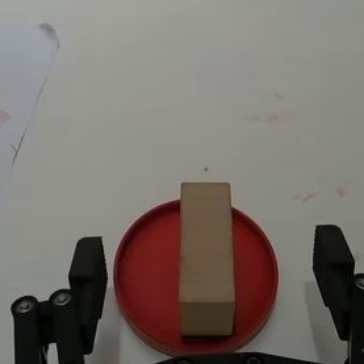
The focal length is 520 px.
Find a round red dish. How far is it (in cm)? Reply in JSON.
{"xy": [258, 256], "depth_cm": 21.2}
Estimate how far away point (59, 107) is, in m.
0.28
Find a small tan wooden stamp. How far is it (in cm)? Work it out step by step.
Position in the image: (204, 258)
Edges: (179, 260), (233, 260)
Apparent size = 233 − 179 = 54 px
Real size ≈ 1.9 cm
Distance from the camera = focal length × real size / apparent size = 520 × 1.9 / 54 = 18.3 cm
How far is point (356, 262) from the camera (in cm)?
21.7
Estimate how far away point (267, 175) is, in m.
0.25
